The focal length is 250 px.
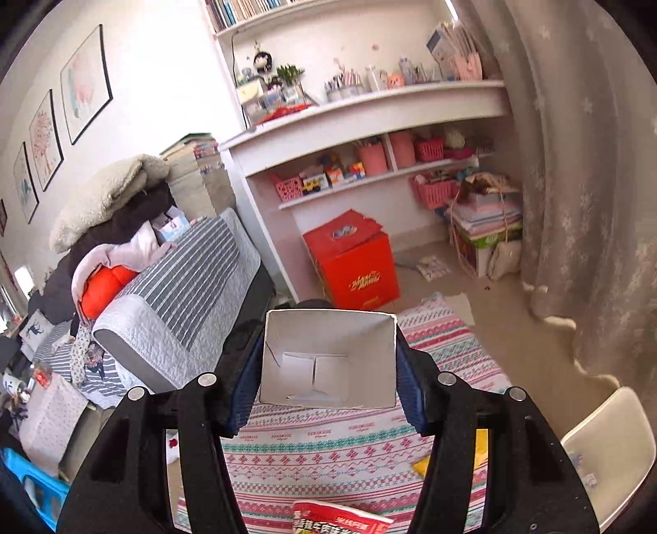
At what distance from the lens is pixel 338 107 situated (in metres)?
0.552

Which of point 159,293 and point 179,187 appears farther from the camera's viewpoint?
point 179,187

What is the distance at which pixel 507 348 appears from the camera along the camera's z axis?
609 mm

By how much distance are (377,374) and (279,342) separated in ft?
0.138

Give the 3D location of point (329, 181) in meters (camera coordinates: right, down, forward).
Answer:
(0.000, -0.341, 0.956)

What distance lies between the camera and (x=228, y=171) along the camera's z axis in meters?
1.011

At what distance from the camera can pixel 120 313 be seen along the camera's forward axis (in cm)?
41.1

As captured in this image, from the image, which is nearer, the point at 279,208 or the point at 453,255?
the point at 279,208

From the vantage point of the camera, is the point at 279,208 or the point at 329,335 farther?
the point at 279,208

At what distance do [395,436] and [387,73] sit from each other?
117.2 centimetres

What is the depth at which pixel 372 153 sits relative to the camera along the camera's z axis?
895 millimetres

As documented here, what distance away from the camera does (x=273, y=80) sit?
2.703 feet

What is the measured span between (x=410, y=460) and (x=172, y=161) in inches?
42.87

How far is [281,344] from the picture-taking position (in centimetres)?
10.0

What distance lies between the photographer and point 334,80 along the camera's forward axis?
78.3cm

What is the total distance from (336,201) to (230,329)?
0.713 meters

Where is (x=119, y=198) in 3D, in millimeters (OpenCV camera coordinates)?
(-611, -203, 527)

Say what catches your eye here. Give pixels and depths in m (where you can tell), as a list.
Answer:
- red box (353,268): 0.861 m
- empty blue carton (329,362)
- curtain (583,184)
- white chair (604,447)
- red instant-noodle cup (340,520)
- yellow wrapper (422,468): 0.256 m
